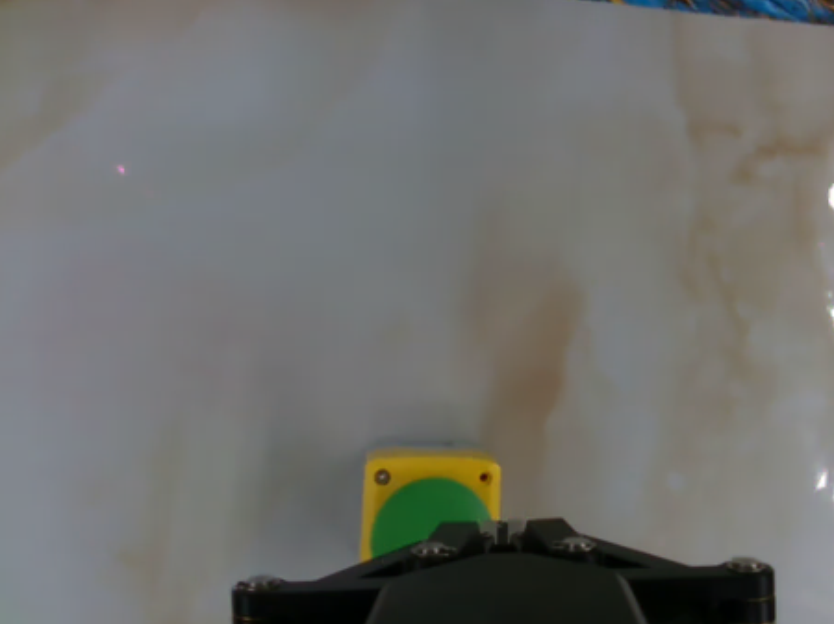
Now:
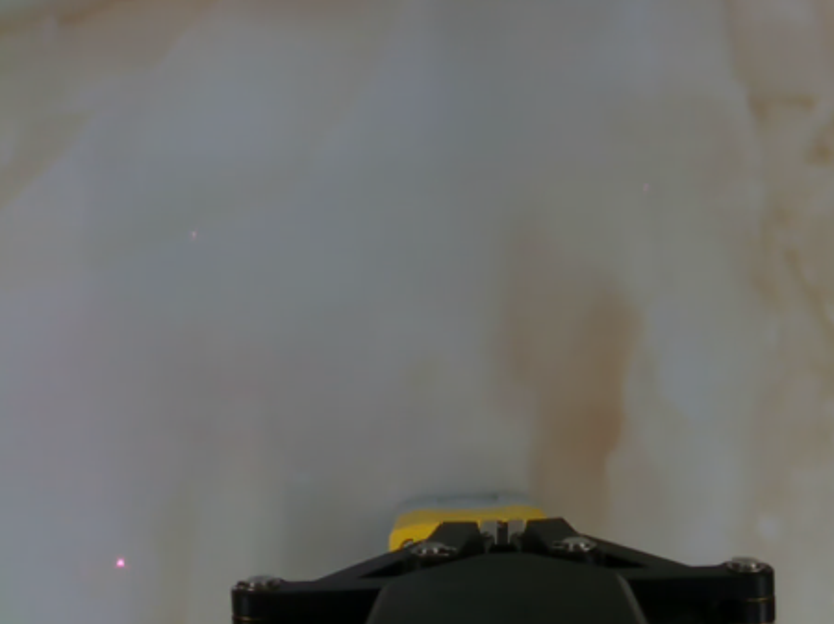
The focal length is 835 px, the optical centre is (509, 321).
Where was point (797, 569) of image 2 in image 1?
[694, 526]
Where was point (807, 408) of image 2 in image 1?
[716, 389]
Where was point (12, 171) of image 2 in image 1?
[36, 124]
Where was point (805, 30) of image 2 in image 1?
[739, 70]
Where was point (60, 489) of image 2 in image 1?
[59, 413]
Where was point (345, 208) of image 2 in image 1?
[336, 184]
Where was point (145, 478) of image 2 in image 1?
[138, 408]
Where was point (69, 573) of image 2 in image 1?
[62, 488]
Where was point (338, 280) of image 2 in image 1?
[325, 247]
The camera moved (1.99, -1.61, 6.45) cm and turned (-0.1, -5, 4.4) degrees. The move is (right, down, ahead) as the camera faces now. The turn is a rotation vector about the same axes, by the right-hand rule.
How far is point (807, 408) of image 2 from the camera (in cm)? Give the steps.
Match in image 1: (716, 389)
Lens distortion: small
Without the rotation = (716, 389) rotated by (0.1, 5, -4.4) degrees = (800, 370)
Disparity in y = 370 - 408 = -38 px
Pixels from centre = 370 - 321 = 49 px
Depth = (focal length * move down - pixels from centre * move ahead) / disparity = (835 * (-1.61) - 49 * 6.45) / (-38) = (-1344.35 - 316.05) / (-38) = -1660.4 / (-38) = 43.7 cm
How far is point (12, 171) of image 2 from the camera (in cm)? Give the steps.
Match in image 1: (36, 124)
Lens distortion: small
Without the rotation = (36, 124) rotated by (0.1, 5, -4.4) degrees = (115, 164)
Disparity in x = 115 - 12 = 103 px
Pixels from centre = 115 - 509 = -394 px
Depth = (focal length * move right - pixels from centre * move ahead) / disparity = (835 * 1.99 - (-394) * 6.45) / 103 = (1661.65 - (-2541.3)) / 103 = 4202.95 / 103 = 40.8 cm
